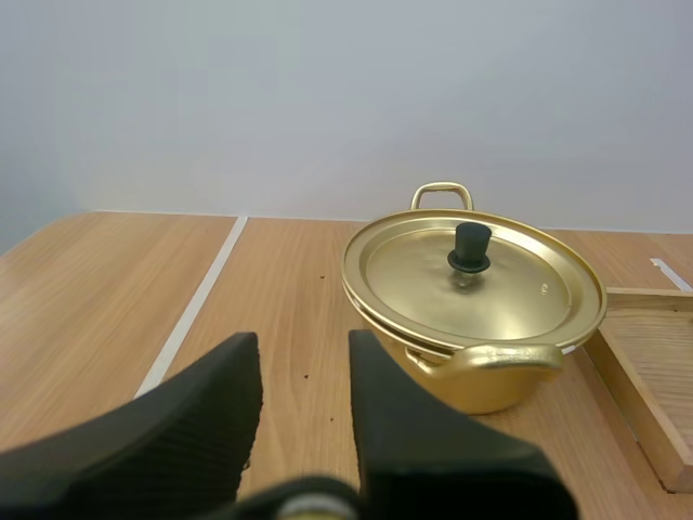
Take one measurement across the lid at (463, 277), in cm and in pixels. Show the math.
True span ≈ 16.6 cm
Opposite edges: (368, 224), (579, 343)
Apparent span = √((579 - 368)² + (343 - 224)²) = 242 px
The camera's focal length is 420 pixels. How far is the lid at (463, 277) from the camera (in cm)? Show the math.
Distance = focal length · true span / apparent span = 420 · 16.6 / 242 = 28.8 cm
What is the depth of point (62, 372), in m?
0.298
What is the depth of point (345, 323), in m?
0.348
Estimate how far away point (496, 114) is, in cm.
42.3
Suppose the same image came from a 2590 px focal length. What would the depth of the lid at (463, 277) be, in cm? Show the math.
Distance = focal length · true span / apparent span = 2590 · 16.6 / 242 = 177.7 cm
